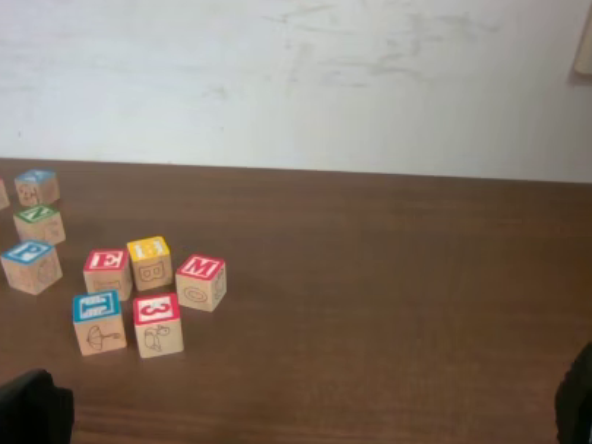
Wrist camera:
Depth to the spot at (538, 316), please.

38.9 centimeters

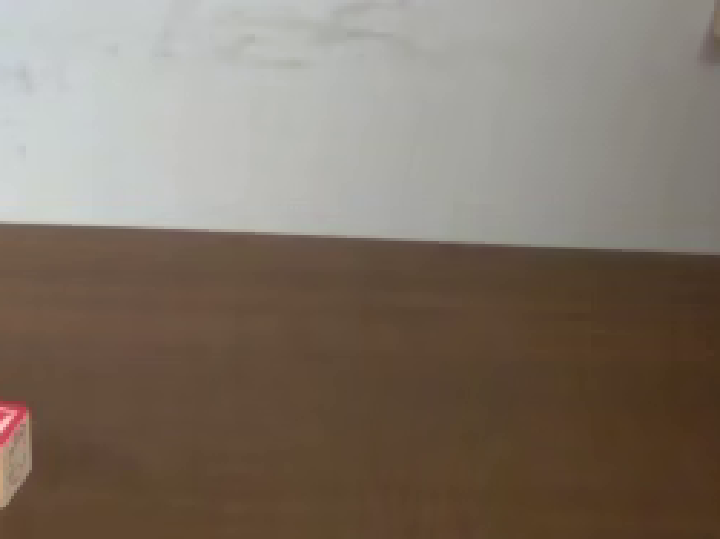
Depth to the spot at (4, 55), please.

55.2 centimeters

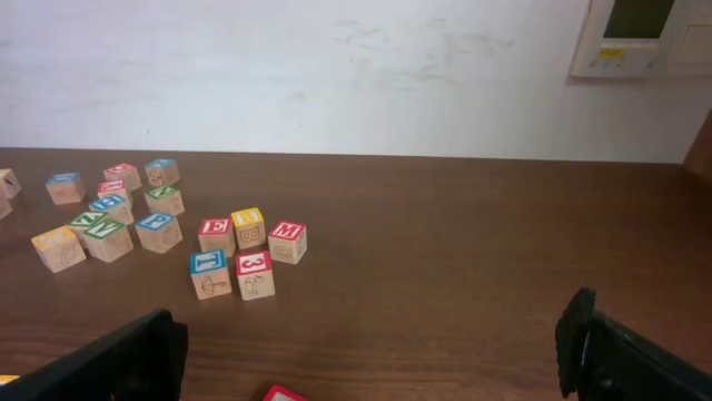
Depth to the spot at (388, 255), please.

39.2 centimeters

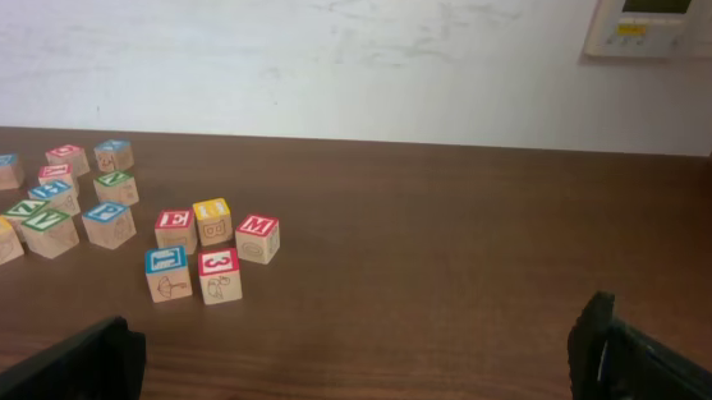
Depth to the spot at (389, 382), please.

28.1 centimeters

